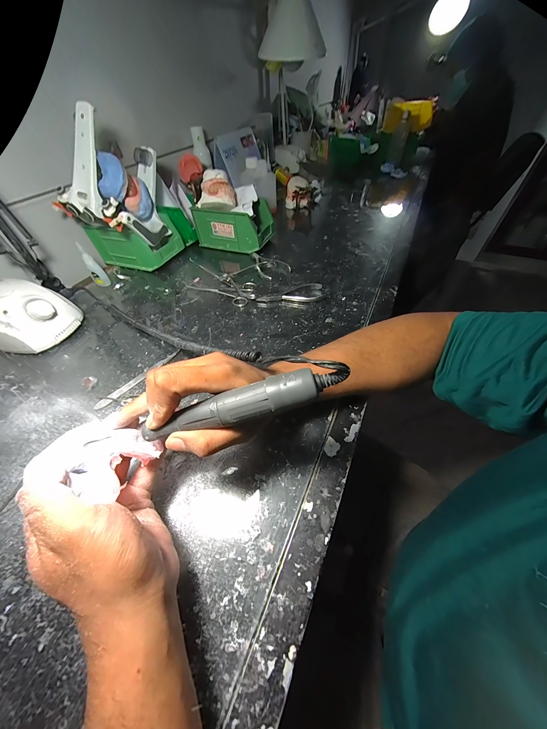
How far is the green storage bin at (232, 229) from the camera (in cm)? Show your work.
Edge pixels: (194, 226), (274, 226)
Actual size ≈ 19.7 cm
Size in pixels = 274 - 194 = 80 px
Focal length ≈ 240 px
Depth = focal length * actual size / size in pixels = 240 * 19.7 / 80 = 59.1 cm
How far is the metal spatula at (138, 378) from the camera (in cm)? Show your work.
Edge pixels: (94, 409), (178, 353)
Actual size ≈ 14.5 cm
Size in pixels = sqrt((178 - 94)^2 + (409 - 353)^2) = 101 px
Depth = focal length * actual size / size in pixels = 240 * 14.5 / 101 = 34.5 cm
